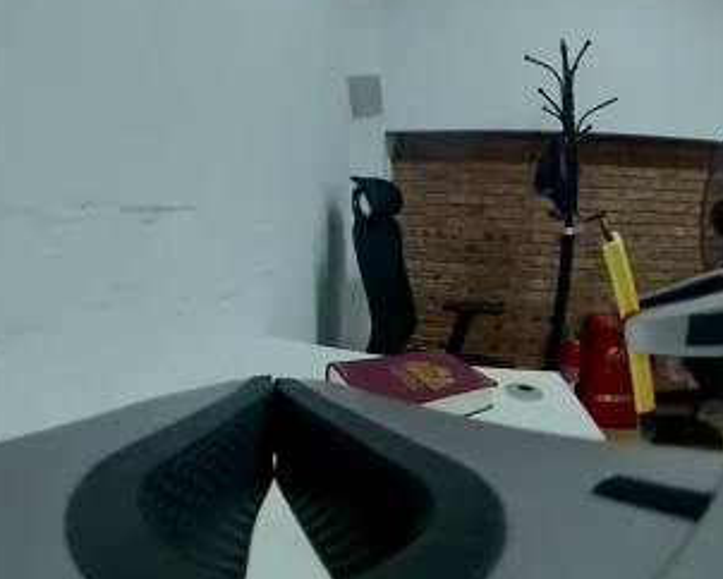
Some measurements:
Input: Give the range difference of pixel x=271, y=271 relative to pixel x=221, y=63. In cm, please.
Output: It's 33.2 cm farther away.
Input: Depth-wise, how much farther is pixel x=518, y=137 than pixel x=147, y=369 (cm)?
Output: Around 140.4 cm, I think.
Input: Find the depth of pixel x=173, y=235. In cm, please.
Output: About 43.3 cm from the camera.
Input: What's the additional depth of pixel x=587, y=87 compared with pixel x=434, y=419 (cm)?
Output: 149.2 cm, approximately.
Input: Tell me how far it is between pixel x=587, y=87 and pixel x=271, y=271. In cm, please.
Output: My estimate is 184.5 cm.
